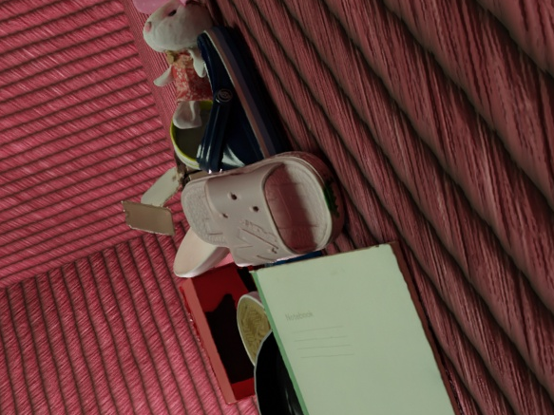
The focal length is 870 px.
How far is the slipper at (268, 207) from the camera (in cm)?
81.6
